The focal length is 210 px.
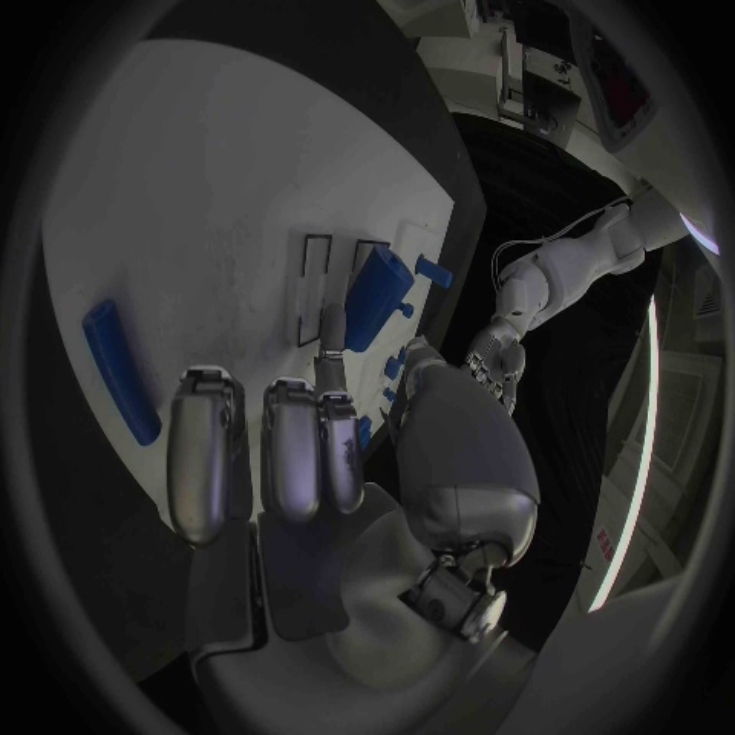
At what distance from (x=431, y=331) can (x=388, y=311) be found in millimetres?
341

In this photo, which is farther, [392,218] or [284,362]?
[392,218]

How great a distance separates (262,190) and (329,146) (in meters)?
0.046

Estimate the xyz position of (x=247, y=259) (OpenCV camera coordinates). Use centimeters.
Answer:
(-5.4, -4.0, 8.4)

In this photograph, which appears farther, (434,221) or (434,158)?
(434,221)

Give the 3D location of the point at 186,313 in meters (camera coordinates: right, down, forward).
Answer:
(-0.075, -0.018, 0.069)

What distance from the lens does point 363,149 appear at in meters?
0.107

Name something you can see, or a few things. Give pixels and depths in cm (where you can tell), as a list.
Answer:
- blue bar (121, 369)
- block (375, 296): 13.4 cm

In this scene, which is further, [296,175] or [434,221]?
[434,221]

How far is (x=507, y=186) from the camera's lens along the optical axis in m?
0.843

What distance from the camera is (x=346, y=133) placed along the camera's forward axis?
92mm

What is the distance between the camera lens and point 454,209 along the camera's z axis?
0.280 metres

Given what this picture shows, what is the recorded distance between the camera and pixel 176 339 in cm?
6.9

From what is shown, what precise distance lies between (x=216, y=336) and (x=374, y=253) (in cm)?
10.2

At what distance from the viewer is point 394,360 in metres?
0.285

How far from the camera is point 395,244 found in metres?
0.181

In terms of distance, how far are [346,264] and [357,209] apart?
34 millimetres

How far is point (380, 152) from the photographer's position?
0.391 feet
